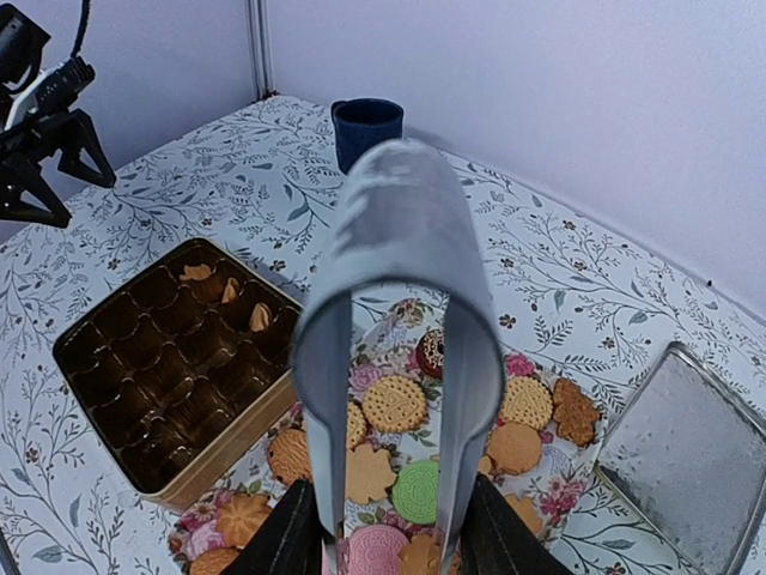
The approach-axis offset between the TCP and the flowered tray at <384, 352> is 22 cm.
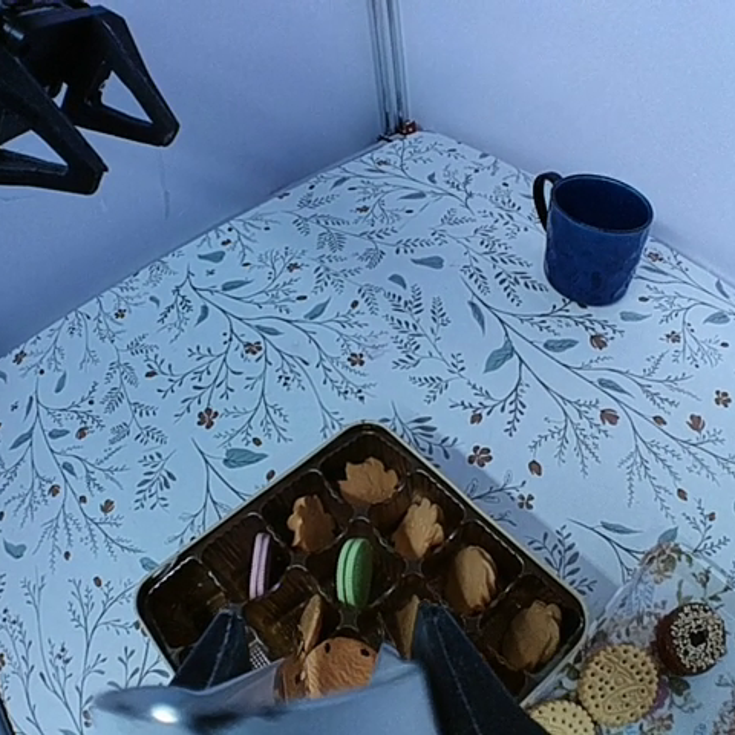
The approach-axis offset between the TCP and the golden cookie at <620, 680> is 6 cm.
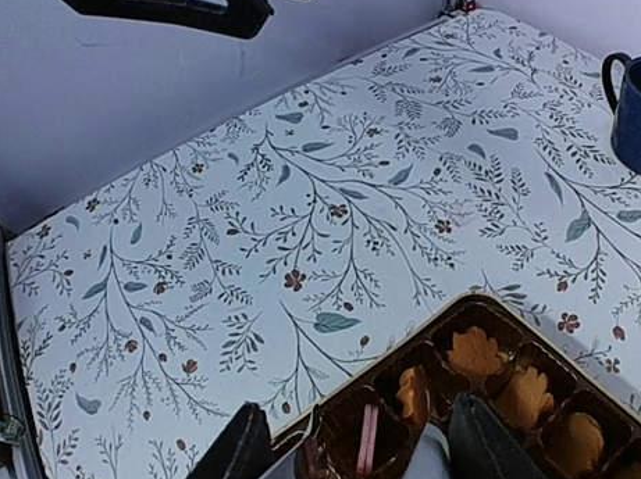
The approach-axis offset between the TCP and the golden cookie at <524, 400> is 10 cm.
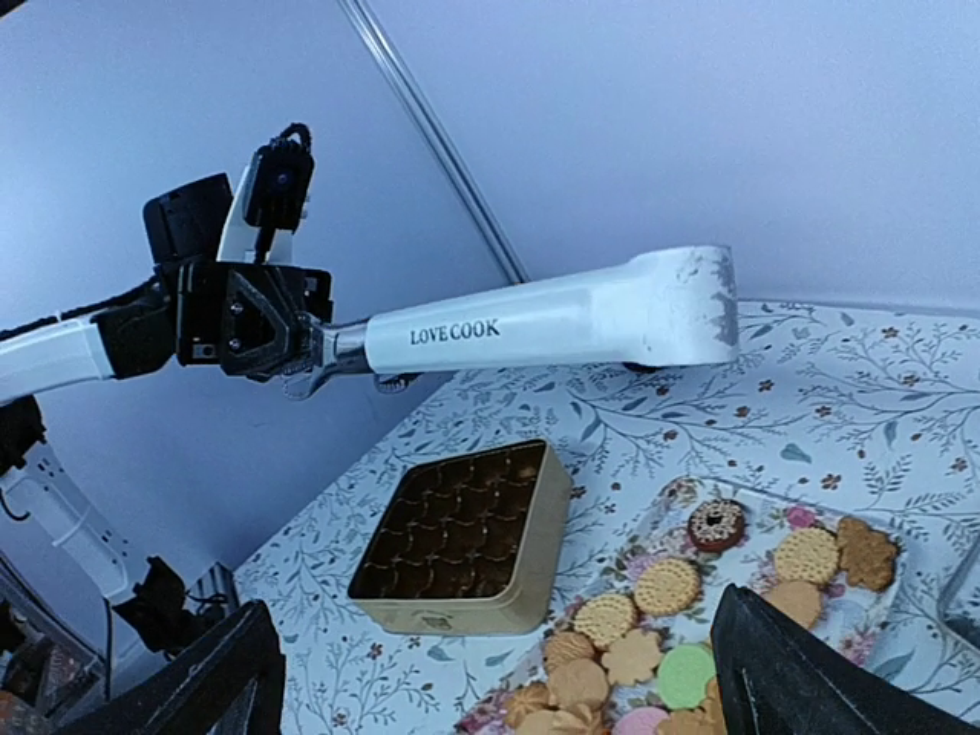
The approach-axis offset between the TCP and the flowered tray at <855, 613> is 9 cm.
